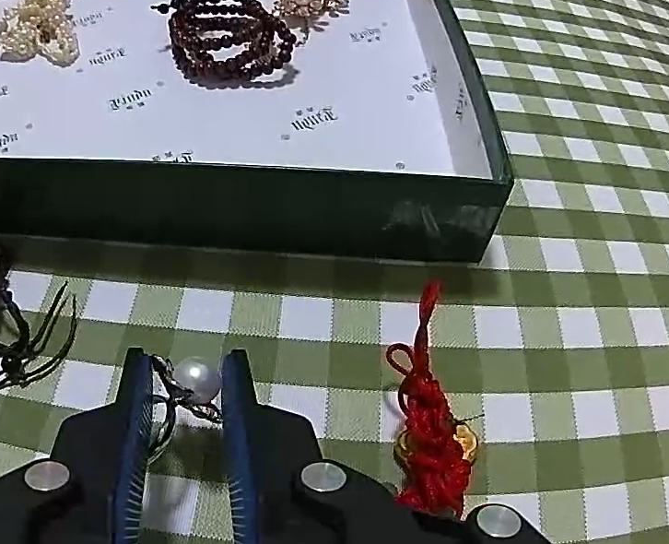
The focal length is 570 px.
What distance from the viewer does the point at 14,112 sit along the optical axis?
0.21 m

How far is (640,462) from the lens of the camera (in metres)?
0.14

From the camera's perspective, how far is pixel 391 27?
0.892ft

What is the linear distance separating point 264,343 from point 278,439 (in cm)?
7.0

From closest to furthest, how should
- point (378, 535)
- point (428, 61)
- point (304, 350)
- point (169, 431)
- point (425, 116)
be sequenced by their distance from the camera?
point (378, 535)
point (169, 431)
point (304, 350)
point (425, 116)
point (428, 61)

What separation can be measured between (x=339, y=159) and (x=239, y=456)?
0.14m

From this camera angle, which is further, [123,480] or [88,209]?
[88,209]

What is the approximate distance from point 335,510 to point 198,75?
0.683 feet

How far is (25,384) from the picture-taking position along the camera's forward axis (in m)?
0.14

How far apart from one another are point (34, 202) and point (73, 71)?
0.11 metres

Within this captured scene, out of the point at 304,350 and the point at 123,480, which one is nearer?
the point at 123,480

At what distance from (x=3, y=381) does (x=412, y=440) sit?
0.11 meters

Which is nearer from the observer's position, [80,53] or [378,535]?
[378,535]

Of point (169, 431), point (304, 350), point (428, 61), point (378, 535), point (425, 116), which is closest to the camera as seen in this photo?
point (378, 535)

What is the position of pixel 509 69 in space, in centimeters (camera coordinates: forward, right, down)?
(26.0, 9.0, -9.5)

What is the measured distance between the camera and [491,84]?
0.25m

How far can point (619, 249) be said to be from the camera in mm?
192

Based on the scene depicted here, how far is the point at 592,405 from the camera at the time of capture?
0.15 m

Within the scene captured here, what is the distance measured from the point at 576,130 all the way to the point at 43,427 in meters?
0.23

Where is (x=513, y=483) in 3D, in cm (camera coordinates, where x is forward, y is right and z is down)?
(13.8, 5.0, 5.5)

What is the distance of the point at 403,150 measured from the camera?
0.693 feet

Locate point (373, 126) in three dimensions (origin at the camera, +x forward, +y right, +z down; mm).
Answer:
(219, 17, -56)

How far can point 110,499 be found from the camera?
0.07m
